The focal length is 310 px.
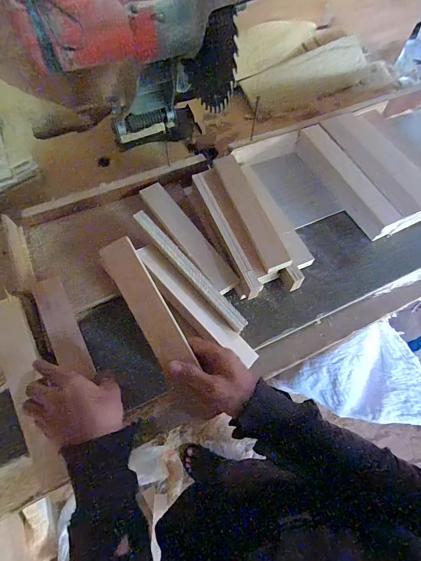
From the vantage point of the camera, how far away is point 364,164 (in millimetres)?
568

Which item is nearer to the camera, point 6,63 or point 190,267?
point 190,267

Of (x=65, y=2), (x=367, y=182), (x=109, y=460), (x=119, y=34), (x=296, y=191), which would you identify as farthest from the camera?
(x=296, y=191)

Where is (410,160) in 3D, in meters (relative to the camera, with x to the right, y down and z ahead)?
(0.380, -0.228, 0.590)

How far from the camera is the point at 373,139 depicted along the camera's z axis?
0.605 metres

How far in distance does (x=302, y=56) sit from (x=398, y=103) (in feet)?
0.874

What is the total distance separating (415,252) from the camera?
0.673 meters

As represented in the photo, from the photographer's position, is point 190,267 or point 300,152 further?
point 300,152

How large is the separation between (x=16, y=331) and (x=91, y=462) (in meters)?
0.209

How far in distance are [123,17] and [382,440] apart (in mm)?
1515

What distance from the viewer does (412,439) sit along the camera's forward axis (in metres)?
1.197

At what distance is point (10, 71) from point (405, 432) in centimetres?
165.1

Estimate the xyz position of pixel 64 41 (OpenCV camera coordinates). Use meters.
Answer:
(-0.179, -0.293, 0.381)

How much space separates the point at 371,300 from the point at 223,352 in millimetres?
317

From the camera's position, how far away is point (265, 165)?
629 mm

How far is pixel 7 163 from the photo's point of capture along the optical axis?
56.3 cm

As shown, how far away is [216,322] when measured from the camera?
1.492 ft

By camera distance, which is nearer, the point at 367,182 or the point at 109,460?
the point at 109,460

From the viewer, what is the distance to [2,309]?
0.418 m

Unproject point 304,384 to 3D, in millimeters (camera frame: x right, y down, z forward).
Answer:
(306, 338, 1011)

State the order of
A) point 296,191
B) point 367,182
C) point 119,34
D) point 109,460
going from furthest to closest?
point 296,191
point 367,182
point 119,34
point 109,460

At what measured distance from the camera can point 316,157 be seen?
0.591 m

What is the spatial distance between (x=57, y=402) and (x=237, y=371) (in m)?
0.198
